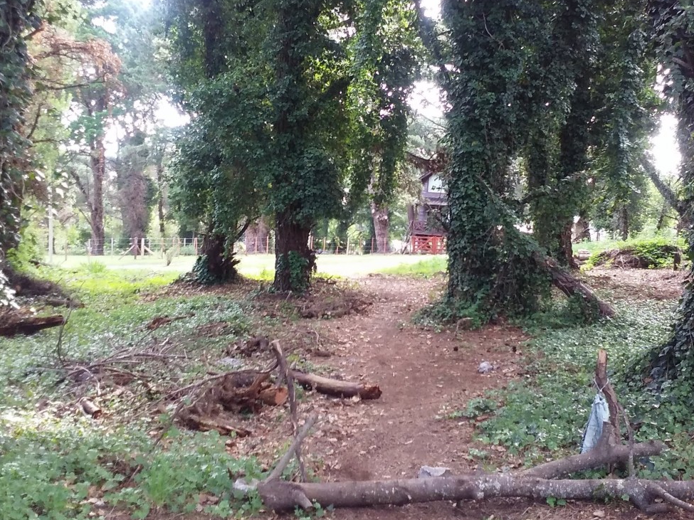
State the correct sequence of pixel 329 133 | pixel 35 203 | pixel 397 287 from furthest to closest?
pixel 397 287 → pixel 329 133 → pixel 35 203

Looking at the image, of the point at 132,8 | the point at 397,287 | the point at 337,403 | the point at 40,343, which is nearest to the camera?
the point at 337,403

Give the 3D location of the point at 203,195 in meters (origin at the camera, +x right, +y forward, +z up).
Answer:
(-3.70, 15.44, 1.68)

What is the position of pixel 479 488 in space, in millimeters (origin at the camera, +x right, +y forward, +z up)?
(974, 4318, -1671)

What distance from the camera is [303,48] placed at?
1361cm

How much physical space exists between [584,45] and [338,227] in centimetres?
750

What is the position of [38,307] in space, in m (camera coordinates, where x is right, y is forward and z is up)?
(-7.04, 13.96, -1.08)

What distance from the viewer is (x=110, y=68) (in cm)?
1750

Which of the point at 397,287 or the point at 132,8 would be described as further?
the point at 132,8

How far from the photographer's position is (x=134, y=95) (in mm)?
32572

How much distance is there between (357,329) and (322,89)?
6.17 m

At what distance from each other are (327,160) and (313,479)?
10204 millimetres

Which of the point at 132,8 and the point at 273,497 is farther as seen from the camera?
the point at 132,8

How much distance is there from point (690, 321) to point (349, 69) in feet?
32.7

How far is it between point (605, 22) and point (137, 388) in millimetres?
11578

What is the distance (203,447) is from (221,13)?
1204 centimetres

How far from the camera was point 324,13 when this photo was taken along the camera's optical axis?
46.6 feet

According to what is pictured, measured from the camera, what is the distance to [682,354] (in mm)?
6054

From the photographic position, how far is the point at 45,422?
608 cm

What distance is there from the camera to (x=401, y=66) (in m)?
13.0

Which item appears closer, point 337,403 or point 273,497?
point 273,497

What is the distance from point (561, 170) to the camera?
1340 cm

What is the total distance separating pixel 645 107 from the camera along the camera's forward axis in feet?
45.6
